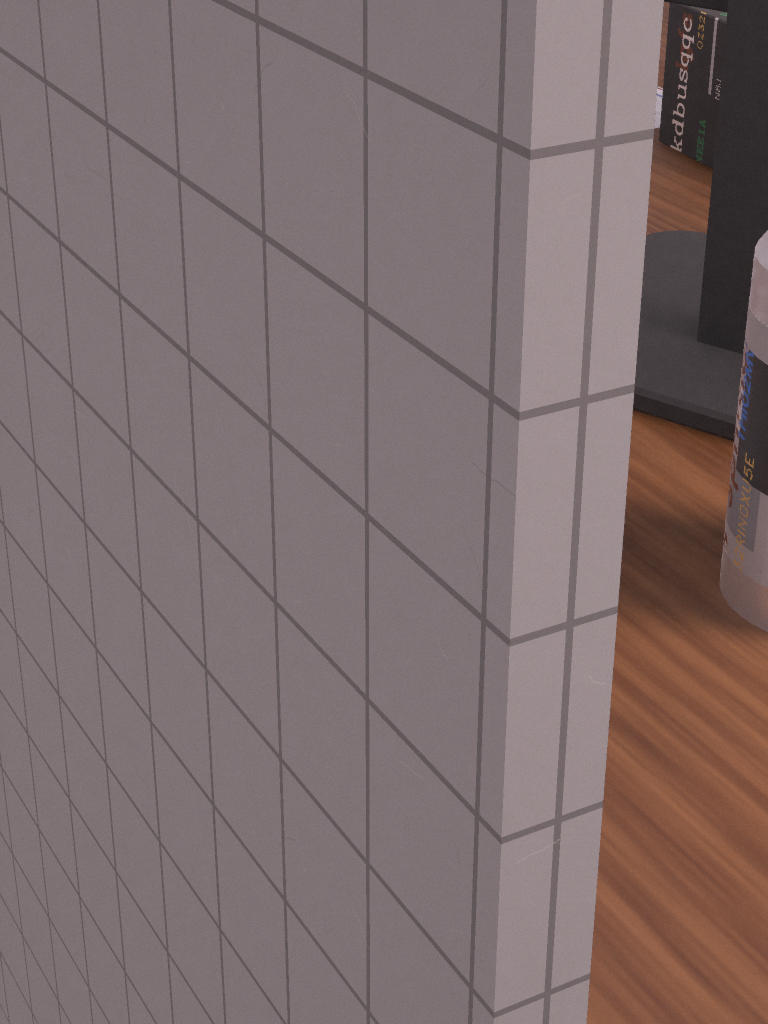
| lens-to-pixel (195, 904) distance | 45.5 centimeters |
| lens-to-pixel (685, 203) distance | 90.2 centimeters |
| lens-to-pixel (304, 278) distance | 30.9 centimeters |
